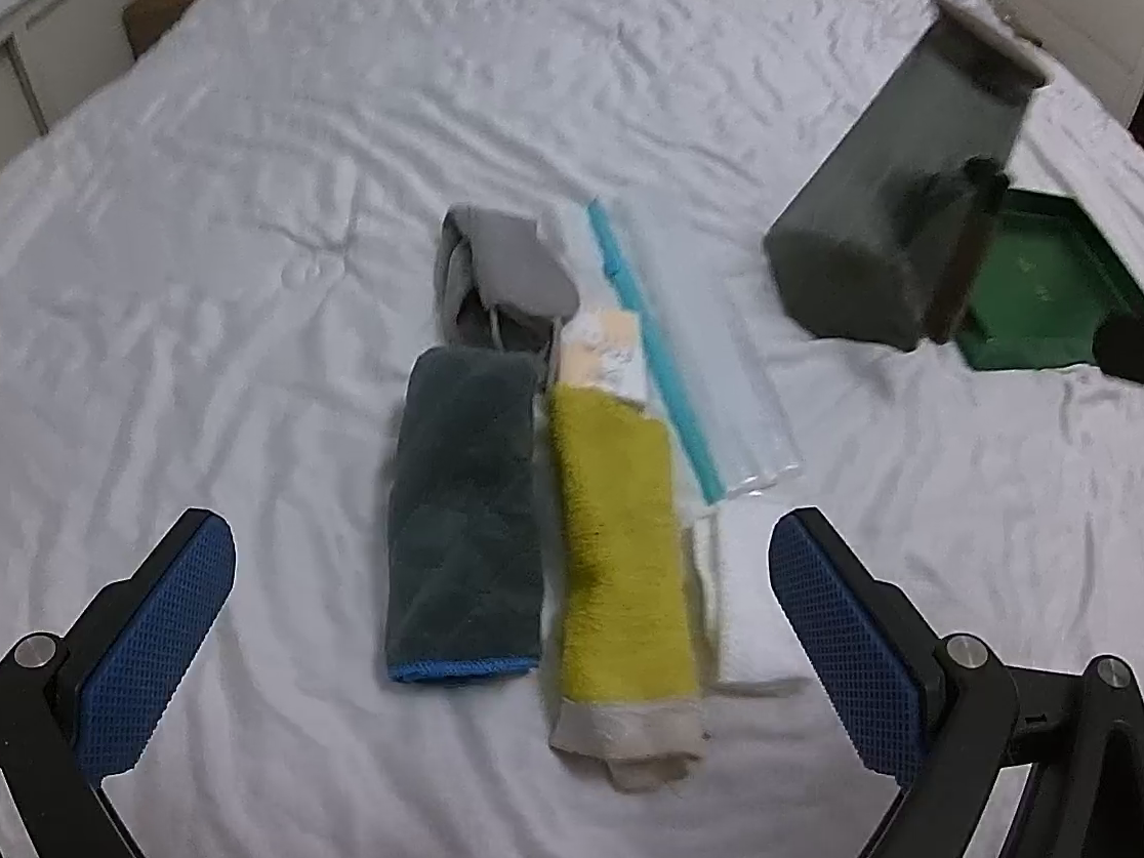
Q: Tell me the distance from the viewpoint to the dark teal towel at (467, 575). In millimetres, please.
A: 275 mm
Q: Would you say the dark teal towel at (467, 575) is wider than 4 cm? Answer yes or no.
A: yes
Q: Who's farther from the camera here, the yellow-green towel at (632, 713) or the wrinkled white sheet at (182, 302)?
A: the wrinkled white sheet
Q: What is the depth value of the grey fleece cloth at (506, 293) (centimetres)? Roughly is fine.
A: 37 cm
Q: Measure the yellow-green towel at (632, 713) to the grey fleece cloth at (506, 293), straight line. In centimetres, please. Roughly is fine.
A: 24 cm
